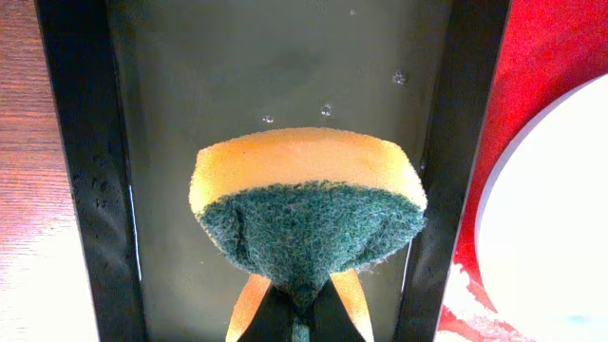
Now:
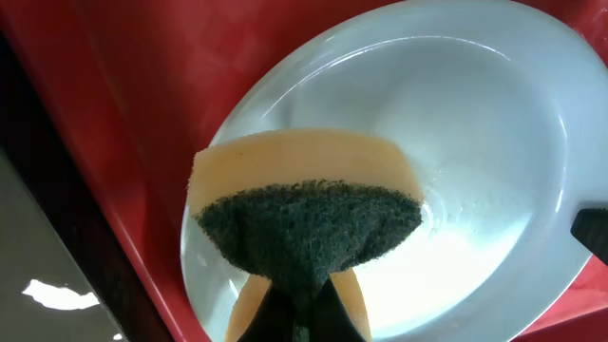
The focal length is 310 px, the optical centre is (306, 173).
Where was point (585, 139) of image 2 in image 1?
out of view
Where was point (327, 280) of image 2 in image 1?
on the gripper
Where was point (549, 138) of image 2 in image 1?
out of view
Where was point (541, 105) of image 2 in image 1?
out of view
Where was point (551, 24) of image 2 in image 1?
out of view
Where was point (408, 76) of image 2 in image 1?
out of view
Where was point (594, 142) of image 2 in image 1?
out of view
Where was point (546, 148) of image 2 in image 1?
out of view
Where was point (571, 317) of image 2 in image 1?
out of view
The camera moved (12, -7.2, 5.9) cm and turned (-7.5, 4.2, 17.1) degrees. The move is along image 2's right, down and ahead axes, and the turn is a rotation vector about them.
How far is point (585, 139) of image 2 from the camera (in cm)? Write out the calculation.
In image 1: out of view, so can't triangulate
Depth by eye ~ 13.8 cm
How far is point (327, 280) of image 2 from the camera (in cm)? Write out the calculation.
In image 1: it moves with the camera, so can't triangulate
Depth by eye ~ 8.0 cm
